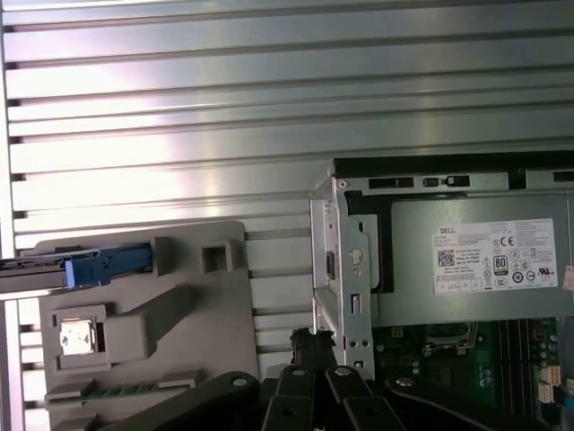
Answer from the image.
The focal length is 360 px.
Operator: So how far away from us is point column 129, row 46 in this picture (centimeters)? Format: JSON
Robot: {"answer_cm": 37.5}
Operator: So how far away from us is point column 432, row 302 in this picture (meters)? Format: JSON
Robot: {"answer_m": 0.216}
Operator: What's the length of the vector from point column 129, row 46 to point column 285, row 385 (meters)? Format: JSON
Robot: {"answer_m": 0.395}
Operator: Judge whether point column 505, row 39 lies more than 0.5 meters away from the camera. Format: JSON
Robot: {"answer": false}
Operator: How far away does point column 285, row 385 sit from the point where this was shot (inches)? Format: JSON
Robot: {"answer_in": 4.1}
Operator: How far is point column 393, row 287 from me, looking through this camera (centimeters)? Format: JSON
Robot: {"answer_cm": 20.5}
